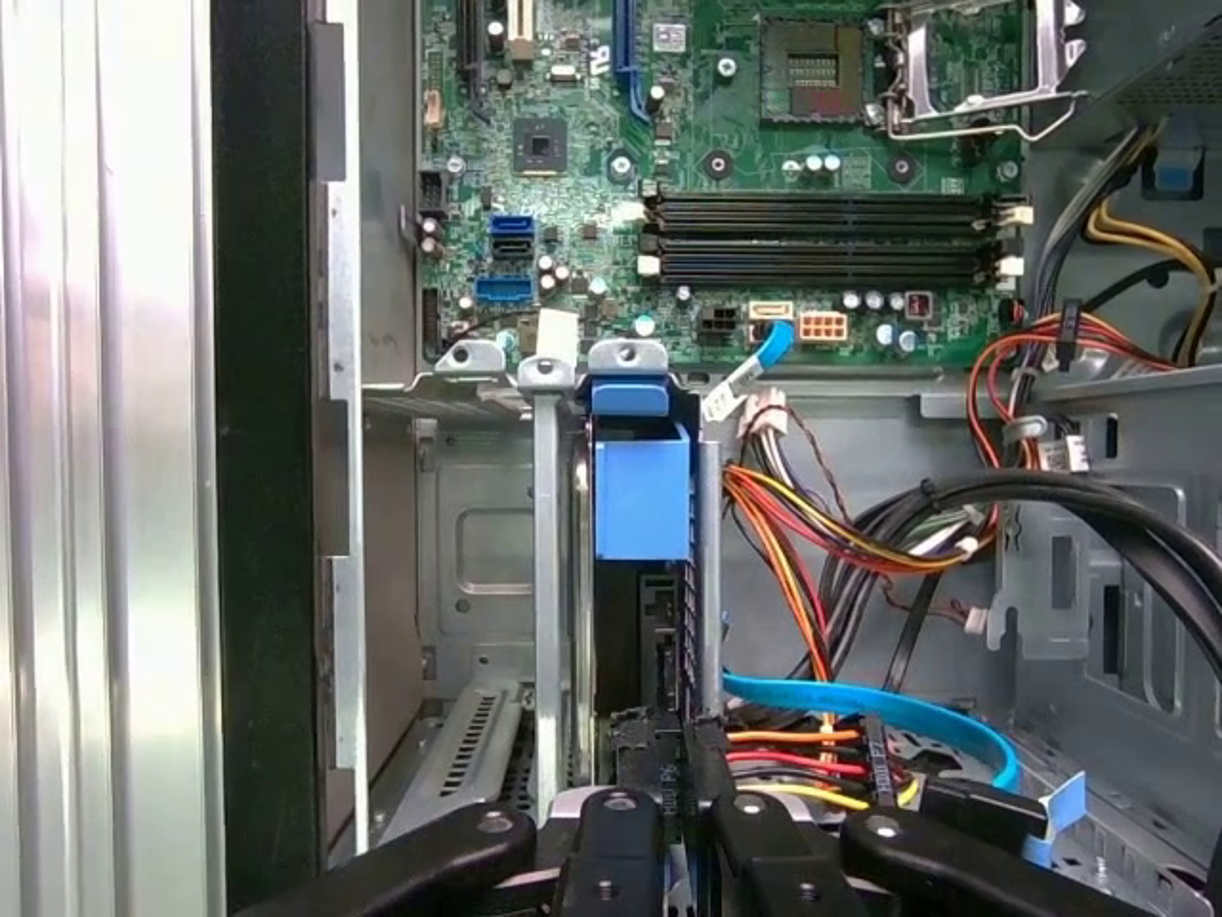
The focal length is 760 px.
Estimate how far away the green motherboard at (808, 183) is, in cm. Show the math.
Actual size ≈ 24.8 cm
Opposite edges: (422, 183), (1020, 183)
Size in pixels = 1020 − 422 = 598 px
Depth = focal length × actual size ÷ size in pixels = 760 × 24.8 ÷ 598 = 31.5 cm
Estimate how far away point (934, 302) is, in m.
0.31
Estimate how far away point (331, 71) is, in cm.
15.5
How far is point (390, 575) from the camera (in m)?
0.28
